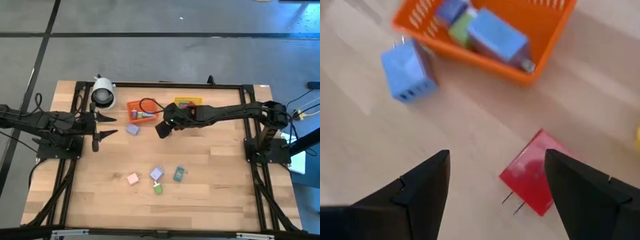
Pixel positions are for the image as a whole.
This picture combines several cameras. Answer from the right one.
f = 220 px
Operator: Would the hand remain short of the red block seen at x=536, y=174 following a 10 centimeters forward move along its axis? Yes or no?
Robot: No
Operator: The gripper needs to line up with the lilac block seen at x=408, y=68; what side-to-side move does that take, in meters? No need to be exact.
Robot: 0.08 to the left
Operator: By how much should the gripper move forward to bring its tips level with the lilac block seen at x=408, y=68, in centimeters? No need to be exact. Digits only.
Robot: 14
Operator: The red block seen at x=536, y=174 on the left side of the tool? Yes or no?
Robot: No
